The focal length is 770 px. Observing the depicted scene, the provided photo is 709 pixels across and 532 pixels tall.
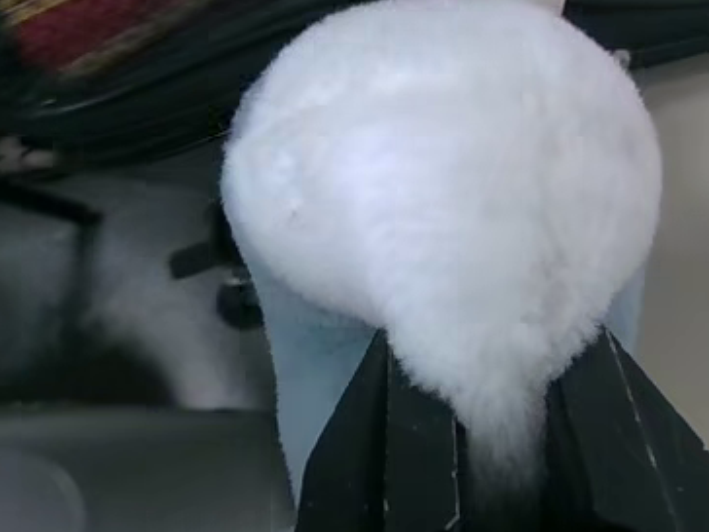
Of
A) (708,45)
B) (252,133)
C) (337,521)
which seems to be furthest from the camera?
(708,45)

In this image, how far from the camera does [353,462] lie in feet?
0.222

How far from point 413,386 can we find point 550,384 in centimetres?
1.2

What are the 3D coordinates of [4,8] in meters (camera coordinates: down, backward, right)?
(-0.066, -0.198, -0.090)

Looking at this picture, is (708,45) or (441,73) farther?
(708,45)

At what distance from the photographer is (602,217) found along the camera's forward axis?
7.7 cm

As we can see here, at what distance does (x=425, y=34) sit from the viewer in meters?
0.082

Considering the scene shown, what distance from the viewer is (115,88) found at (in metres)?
0.192

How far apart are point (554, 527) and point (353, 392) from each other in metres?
0.021

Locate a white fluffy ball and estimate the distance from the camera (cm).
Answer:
(445, 182), 7.5 cm

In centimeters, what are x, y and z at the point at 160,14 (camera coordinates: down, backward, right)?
(-6.2, -18.8, -4.7)

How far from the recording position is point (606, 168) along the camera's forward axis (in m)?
0.078

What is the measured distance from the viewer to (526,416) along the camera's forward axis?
0.071 m

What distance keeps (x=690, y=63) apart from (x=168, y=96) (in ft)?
0.410

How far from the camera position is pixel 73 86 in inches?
7.65

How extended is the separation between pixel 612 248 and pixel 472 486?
0.089ft

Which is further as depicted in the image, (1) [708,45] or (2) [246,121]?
(1) [708,45]

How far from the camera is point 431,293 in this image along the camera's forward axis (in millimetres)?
73
